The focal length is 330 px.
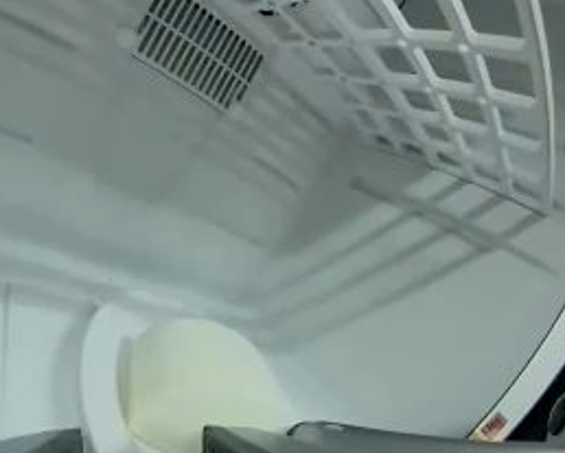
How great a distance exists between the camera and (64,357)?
4.85 inches

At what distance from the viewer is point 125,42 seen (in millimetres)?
164

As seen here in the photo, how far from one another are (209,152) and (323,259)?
135 millimetres

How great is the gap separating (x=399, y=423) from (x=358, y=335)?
6.9 centimetres

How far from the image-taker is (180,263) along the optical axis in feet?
0.804

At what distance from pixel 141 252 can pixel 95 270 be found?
0.036m

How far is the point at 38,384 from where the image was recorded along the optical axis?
0.100 metres

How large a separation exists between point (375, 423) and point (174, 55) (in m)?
0.277

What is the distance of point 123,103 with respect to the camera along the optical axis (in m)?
0.176

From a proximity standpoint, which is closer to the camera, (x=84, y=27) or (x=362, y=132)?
(x=84, y=27)

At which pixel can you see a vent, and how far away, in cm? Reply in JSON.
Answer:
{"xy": [200, 42], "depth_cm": 19.4}

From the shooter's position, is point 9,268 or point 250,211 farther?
point 250,211

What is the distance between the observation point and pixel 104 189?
186 mm

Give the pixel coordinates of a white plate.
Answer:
(101, 379)

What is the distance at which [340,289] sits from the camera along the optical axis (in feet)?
0.912

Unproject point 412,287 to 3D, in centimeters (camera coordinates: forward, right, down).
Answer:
(24.7, 9.4, 4.2)

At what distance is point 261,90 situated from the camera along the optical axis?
23.5 centimetres

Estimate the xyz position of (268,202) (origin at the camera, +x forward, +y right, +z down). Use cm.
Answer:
(27.7, -1.1, -2.0)
